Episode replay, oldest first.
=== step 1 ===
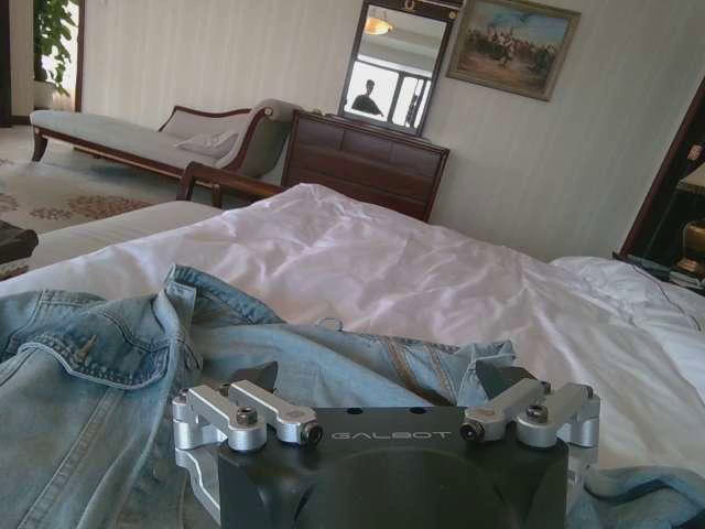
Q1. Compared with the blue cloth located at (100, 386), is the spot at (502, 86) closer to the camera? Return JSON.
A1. {"result": false}

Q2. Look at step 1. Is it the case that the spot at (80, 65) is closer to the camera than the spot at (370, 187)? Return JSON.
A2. {"result": false}

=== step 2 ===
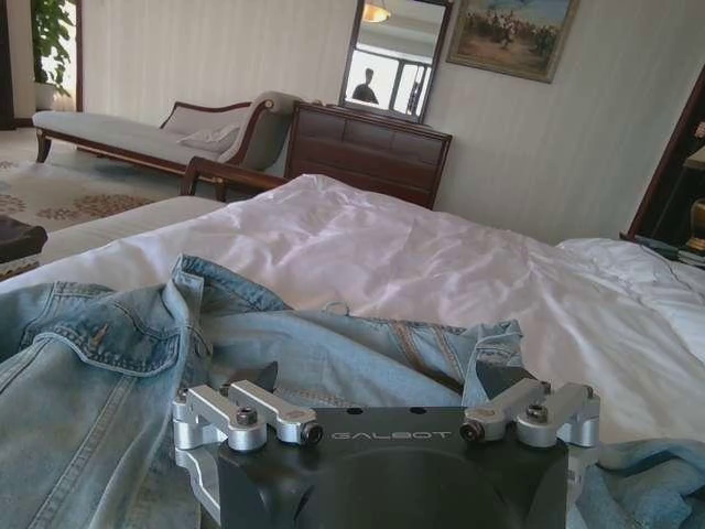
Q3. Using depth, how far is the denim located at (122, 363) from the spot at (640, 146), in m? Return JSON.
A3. {"result_m": 3.81}

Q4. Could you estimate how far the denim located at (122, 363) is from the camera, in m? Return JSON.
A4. {"result_m": 0.42}

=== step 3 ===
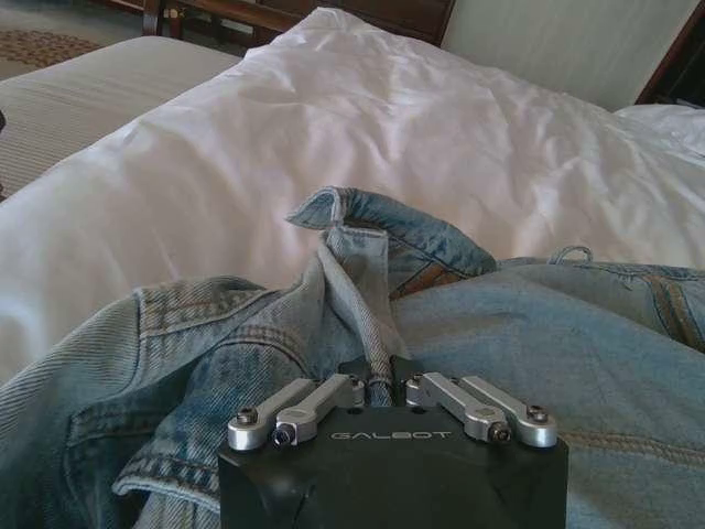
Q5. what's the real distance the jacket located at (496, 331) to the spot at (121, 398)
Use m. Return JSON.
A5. {"result_m": 0.23}

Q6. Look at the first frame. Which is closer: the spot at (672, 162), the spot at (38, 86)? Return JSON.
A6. {"result": "spot at (672, 162)"}

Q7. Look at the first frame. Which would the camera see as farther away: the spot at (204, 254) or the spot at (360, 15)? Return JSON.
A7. {"result": "spot at (360, 15)"}

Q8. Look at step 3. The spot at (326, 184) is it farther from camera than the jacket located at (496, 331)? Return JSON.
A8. {"result": true}

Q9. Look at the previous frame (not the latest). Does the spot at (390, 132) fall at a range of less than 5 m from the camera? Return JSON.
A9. {"result": true}

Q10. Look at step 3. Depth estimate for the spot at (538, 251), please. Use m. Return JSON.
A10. {"result_m": 0.47}

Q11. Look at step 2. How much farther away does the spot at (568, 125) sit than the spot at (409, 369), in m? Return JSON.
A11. {"result_m": 2.73}

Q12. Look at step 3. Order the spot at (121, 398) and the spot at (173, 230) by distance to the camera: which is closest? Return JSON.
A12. {"result": "spot at (121, 398)"}

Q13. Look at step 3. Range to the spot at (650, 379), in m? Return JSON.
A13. {"result_m": 0.32}

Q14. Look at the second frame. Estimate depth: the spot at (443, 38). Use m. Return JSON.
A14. {"result_m": 3.21}

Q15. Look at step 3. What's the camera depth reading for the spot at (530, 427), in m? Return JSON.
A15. {"result_m": 0.13}

